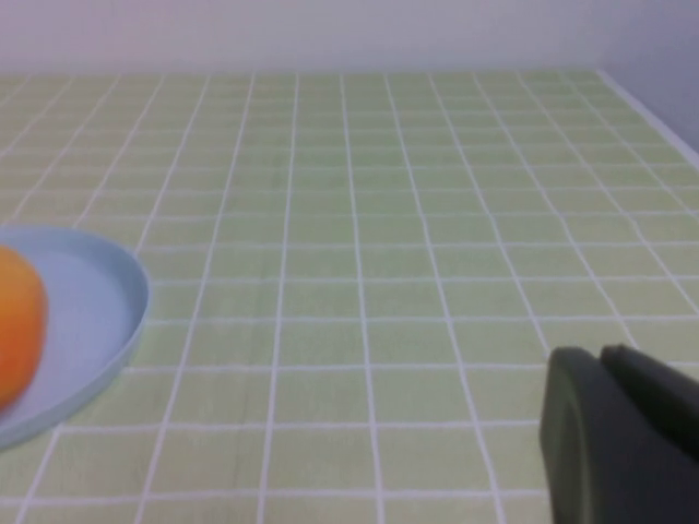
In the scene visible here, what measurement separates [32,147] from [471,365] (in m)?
0.372

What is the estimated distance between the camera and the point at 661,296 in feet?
1.262

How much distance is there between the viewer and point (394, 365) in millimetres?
330

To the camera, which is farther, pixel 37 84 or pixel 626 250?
pixel 37 84

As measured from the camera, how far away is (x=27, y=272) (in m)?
0.309

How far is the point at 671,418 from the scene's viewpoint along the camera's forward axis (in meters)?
0.091

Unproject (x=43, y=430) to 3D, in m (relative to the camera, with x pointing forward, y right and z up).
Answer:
(0.287, -0.129, -0.070)

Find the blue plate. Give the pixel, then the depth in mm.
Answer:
[92,306], 356 mm

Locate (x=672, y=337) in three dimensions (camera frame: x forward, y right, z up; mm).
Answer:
(356, 178, -37)

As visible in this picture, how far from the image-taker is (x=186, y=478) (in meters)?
0.271

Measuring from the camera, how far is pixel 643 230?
0.442 metres

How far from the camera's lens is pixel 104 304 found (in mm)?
357

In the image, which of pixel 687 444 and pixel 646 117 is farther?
pixel 646 117

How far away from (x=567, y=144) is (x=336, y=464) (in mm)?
376

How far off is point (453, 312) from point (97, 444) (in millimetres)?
193

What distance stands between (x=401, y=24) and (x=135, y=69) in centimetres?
26.2

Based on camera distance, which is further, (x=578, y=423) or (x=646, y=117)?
(x=646, y=117)

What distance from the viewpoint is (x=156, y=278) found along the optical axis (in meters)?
0.378
